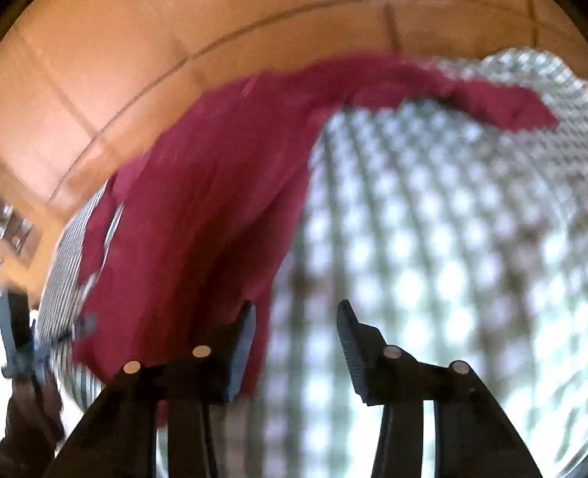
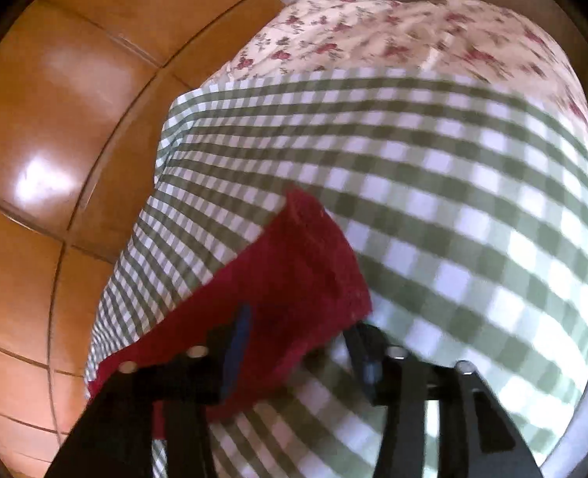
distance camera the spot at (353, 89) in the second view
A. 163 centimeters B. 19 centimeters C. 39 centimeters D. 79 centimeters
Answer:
B.
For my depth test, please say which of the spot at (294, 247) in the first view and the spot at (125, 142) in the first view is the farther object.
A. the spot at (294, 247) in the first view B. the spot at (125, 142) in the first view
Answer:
B.
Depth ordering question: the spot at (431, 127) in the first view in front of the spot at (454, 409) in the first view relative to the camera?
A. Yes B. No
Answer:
B.
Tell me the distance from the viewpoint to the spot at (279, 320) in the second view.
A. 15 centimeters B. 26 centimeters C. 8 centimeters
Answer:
A.
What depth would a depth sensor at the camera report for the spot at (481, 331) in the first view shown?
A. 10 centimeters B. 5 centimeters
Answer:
A.
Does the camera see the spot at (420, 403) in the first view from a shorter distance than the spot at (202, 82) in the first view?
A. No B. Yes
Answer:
B.
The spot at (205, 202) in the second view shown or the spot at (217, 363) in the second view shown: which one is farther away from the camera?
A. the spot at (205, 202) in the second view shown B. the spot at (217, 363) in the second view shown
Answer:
A.
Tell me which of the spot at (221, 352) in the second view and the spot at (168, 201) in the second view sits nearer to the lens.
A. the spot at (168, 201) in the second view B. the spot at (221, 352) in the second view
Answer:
B.
